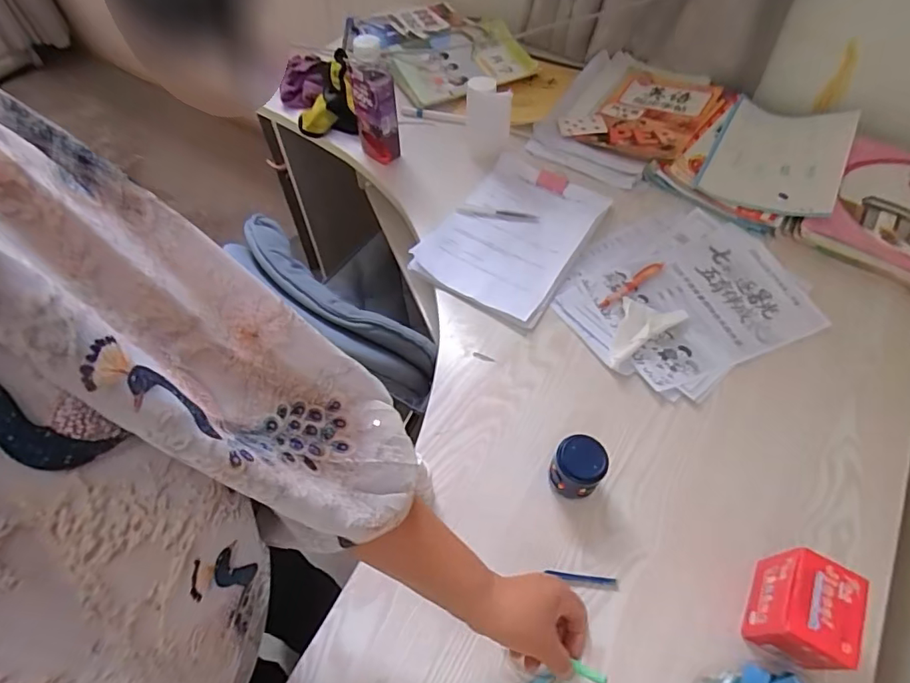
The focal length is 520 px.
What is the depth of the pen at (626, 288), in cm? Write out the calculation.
Edge pixels: (601, 308), (661, 262)
Actual span across the line of sight ≈ 11.4 cm
Apparent span = √((661 − 601)² + (308 − 262)²) = 76 px
Distance from the camera = focal length × actual span ÷ apparent span = 520 × 11.4 ÷ 76 = 78.0 cm
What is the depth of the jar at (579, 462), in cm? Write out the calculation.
Edge pixels: (579, 434), (579, 498)
Actual span across the line of sight ≈ 7.3 cm
Apparent span = 498 − 434 = 64 px
Distance from the camera = focal length × actual span ÷ apparent span = 520 × 7.3 ÷ 64 = 59.3 cm
